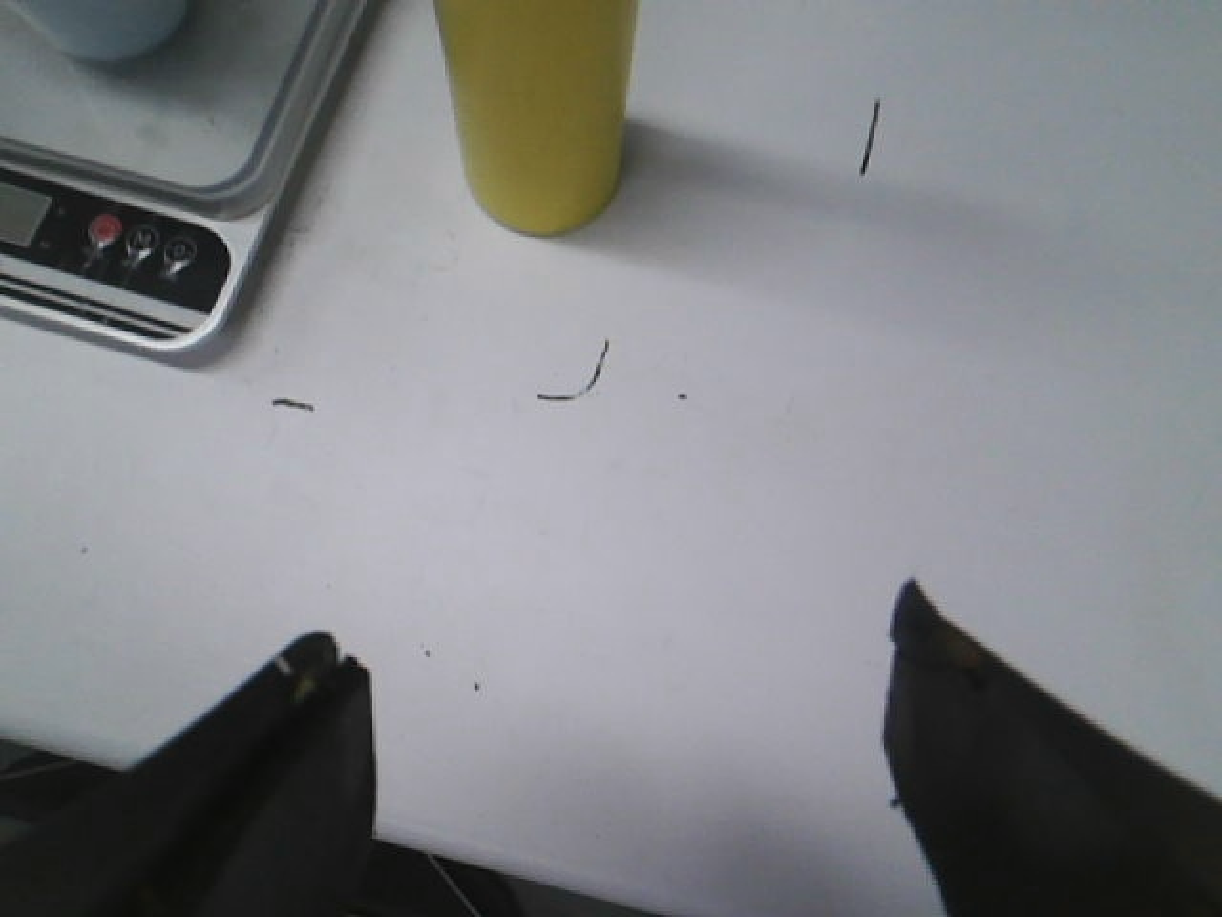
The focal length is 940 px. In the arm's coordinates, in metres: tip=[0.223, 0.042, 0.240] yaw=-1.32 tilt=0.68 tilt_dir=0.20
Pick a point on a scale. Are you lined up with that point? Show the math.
Scale: at (146, 167)
Spot straight below the gripper: (601, 729)
Gap right in the picture ≈ -0.161 m
Gap up in the picture ≈ 0.194 m
Picture right, in the arm's axes = (cos(yaw), sin(yaw)) = (cos(-1.32), sin(-1.32)) = (0.248, -0.969)
Picture up, in the arm's axes = (-sin(yaw), cos(yaw)) = (0.969, 0.248)
Move = gap right × picture right + gap up × picture up = -0.161 × (0.248, -0.969) + 0.194 × (0.969, 0.248) = (0.148, 0.204) m
Target = tip + move = (0.223, 0.042) + (0.148, 0.204) = (0.371, 0.246) m
Distance to move = √(0.148² + 0.204²) = 0.252 m
Lined up (within 0.02 m)? 0.252 ≥ 0.02, so no
